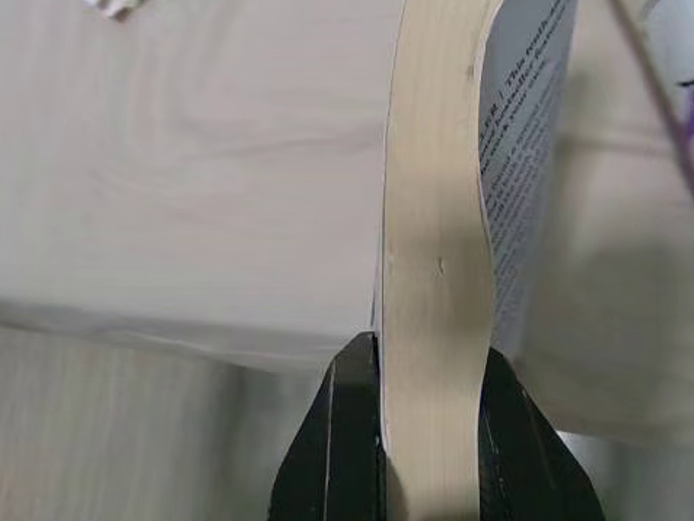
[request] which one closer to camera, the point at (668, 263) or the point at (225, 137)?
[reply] The point at (668, 263) is closer.
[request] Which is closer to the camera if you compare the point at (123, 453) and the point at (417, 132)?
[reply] The point at (417, 132) is closer to the camera.
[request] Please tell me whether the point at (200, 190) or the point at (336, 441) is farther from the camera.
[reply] The point at (200, 190) lies farther out.
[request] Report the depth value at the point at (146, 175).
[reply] Somewhere near 33.6 cm.
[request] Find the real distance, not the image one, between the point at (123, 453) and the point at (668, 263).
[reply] About 79.1 cm.
